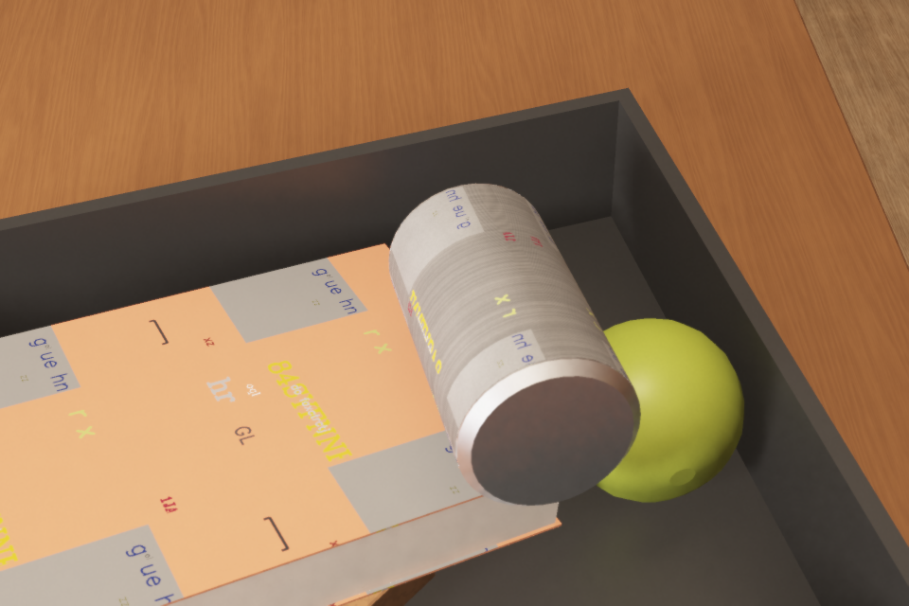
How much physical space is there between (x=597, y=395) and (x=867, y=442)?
0.176 m

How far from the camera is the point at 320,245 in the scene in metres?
0.628

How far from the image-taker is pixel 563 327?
462 mm

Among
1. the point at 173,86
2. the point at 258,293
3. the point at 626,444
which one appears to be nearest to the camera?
the point at 626,444

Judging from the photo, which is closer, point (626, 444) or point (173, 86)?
point (626, 444)

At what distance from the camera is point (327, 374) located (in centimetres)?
53.5

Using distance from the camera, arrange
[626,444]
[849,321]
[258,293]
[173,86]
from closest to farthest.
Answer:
[626,444], [258,293], [849,321], [173,86]

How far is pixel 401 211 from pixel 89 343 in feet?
0.527

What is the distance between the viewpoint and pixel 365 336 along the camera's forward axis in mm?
555

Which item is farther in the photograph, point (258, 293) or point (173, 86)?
point (173, 86)

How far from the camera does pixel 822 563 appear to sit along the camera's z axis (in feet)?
1.663

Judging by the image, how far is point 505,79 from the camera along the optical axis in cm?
75.1

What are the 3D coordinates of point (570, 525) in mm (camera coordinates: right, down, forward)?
(47, 89, 546)

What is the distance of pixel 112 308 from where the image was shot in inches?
24.40

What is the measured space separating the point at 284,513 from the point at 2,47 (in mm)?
435

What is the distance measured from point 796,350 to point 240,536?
10.86 inches

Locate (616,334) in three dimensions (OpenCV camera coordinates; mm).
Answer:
(63, 12, 524)

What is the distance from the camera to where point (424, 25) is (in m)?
0.789

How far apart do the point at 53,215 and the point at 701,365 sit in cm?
27.8

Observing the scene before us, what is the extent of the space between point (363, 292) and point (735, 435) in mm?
168

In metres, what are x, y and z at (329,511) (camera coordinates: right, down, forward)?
(-0.044, 0.073, 0.475)

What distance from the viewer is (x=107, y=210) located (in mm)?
579
